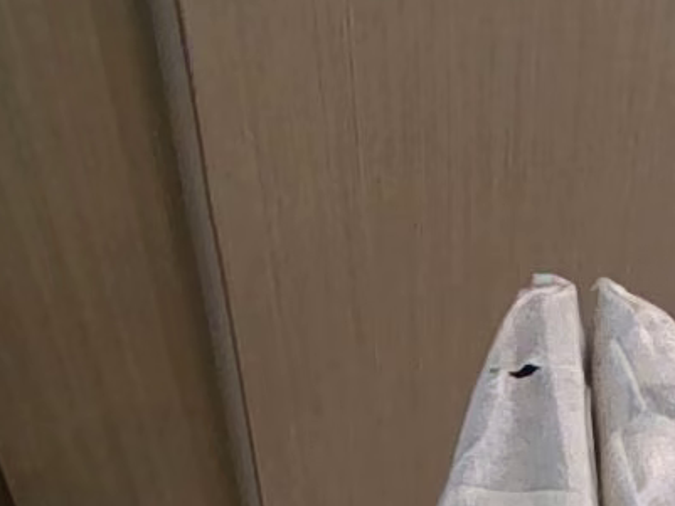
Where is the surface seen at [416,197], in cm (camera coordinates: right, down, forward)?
(1.9, -1.2, 25.9)

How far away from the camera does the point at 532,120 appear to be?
0.255 m

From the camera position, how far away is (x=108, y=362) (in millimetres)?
294

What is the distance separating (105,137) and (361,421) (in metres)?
0.097

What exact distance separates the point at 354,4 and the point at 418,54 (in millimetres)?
18

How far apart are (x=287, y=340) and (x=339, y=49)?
0.075m

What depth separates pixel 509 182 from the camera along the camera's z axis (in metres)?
0.262

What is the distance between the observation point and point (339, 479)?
30.2 cm

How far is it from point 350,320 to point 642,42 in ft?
0.314

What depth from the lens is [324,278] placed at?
26.5 cm

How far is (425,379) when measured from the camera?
11.36 inches

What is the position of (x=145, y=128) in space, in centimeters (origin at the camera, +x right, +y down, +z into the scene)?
(-4.2, -2.7, 25.7)

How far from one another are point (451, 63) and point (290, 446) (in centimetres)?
11.2

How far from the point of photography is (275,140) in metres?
0.244

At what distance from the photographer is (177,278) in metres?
0.281

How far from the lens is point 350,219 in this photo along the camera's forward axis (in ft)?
0.848

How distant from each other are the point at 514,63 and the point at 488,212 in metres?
0.038

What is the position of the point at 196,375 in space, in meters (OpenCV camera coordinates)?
(-0.038, 0.035, 0.307)
